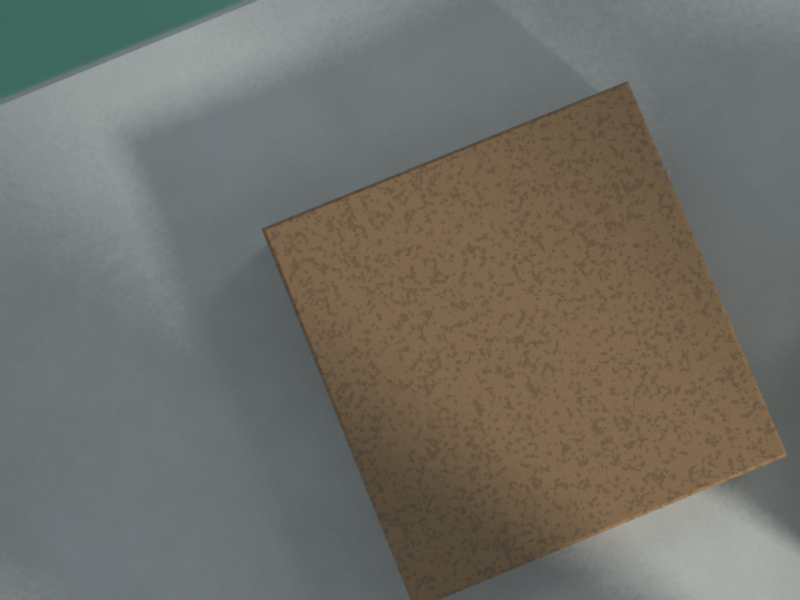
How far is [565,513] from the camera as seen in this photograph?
0.266 metres

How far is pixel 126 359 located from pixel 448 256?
3.25 inches

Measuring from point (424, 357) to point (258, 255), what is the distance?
5.2cm

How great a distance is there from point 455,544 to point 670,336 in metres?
0.066

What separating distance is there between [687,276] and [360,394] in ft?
0.254

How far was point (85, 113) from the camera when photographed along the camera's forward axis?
29.4cm

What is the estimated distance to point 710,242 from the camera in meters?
0.292

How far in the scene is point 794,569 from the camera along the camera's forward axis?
0.287 m

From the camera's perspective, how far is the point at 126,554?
0.287 metres

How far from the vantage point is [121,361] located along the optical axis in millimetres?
290

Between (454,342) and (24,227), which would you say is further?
(24,227)

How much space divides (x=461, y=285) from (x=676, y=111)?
0.073 metres

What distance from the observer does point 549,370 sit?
268 millimetres

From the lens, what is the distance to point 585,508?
266mm

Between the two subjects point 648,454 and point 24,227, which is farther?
point 24,227

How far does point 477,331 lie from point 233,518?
0.075 m

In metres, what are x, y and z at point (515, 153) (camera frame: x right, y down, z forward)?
(0.026, -0.033, 0.272)

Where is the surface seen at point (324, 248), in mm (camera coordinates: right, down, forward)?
(-17, -11, 270)

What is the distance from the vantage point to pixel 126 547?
28.7 centimetres

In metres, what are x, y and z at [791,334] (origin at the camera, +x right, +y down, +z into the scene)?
(0.094, 0.008, 0.291)
